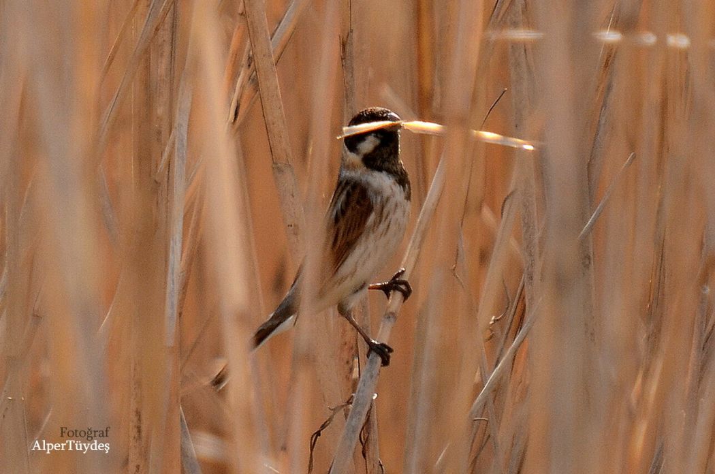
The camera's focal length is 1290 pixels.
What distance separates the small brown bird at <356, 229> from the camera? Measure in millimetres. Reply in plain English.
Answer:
594 mm, roughly.
